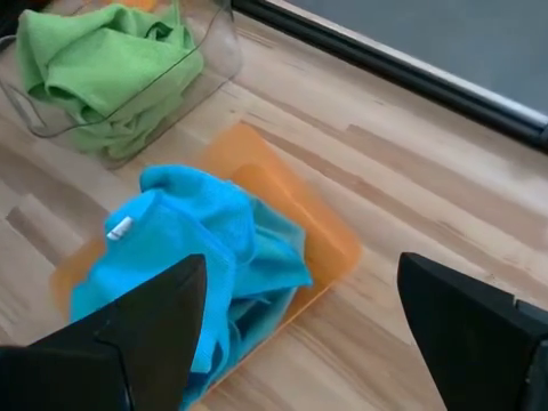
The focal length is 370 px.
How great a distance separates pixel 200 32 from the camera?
20.41 inches

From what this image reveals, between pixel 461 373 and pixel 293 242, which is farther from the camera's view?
pixel 293 242

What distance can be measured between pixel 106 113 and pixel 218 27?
226mm

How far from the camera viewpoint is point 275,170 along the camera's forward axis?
432 millimetres

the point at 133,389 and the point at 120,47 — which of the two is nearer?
the point at 133,389

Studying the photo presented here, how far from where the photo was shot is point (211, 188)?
316 mm

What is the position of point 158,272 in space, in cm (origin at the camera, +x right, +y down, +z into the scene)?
(-9.2, 5.3, 29.3)

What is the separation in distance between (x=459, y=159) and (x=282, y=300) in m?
0.25

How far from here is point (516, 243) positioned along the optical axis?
1.203 feet

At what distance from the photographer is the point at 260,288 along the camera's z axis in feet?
1.07

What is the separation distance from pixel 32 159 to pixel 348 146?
16.43 inches

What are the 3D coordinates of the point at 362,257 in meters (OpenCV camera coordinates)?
(0.092, 0.054, 0.385)

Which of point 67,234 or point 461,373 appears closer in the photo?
point 461,373

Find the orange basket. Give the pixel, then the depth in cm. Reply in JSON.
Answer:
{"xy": [328, 247], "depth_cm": 39.4}

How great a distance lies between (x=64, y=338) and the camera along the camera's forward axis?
60mm

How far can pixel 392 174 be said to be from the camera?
1.344 feet

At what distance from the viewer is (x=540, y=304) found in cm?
34.6

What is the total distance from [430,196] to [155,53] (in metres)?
0.34
